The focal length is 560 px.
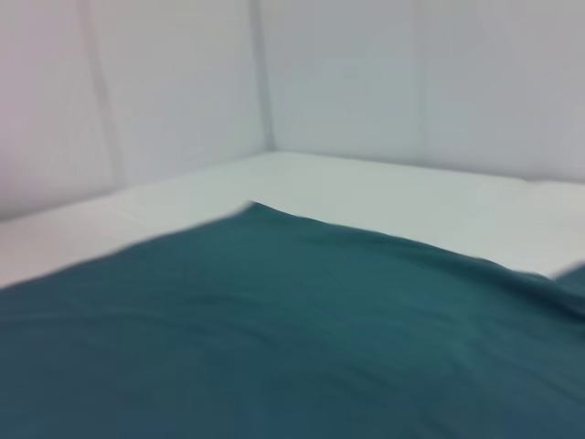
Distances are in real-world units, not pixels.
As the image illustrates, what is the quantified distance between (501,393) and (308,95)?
0.887 metres

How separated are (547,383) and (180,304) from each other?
0.327 metres

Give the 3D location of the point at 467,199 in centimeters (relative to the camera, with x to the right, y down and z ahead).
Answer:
(26.3, -3.4, 81.1)

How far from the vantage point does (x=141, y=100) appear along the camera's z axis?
1024mm

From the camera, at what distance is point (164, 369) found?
43.8 centimetres

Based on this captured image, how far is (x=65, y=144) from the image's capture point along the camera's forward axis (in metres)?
0.939

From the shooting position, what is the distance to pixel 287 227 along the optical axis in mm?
740

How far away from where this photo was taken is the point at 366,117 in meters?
1.090

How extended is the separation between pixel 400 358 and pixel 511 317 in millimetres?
111

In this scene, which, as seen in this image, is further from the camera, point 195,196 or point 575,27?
point 195,196

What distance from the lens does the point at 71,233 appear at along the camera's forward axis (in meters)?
0.800

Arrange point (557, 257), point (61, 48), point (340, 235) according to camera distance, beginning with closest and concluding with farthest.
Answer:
point (557, 257) → point (340, 235) → point (61, 48)

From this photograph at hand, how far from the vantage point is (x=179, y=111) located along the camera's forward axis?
1.086 m

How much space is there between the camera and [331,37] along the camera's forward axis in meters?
1.090

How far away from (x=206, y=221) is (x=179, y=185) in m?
0.253

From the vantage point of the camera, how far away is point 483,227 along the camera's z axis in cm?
69.5

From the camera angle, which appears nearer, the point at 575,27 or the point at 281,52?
the point at 575,27

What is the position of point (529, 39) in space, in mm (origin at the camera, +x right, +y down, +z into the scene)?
(366, -277, 846)

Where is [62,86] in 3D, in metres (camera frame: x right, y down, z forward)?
(-0.366, -0.225, 0.922)

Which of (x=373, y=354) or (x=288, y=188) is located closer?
(x=373, y=354)

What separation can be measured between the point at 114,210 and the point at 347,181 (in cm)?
39.3

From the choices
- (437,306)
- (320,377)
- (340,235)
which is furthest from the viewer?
(340,235)

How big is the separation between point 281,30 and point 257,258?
2.244 ft
